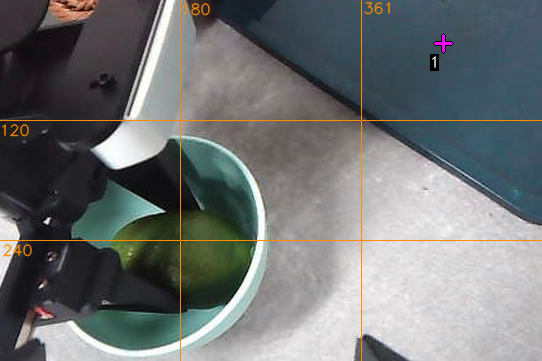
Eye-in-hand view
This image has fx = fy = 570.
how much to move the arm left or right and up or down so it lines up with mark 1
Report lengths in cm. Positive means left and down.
-14.2, -4.6
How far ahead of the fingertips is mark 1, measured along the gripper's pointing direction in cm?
24.5
